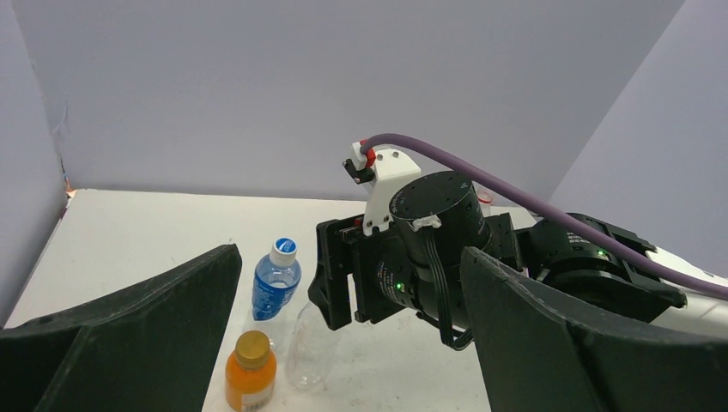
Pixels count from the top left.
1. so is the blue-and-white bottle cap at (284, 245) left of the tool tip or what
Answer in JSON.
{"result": true}
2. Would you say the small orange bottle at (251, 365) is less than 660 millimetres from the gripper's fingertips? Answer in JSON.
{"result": true}
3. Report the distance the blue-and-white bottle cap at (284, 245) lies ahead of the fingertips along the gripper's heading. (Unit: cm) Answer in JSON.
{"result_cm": 17.0}
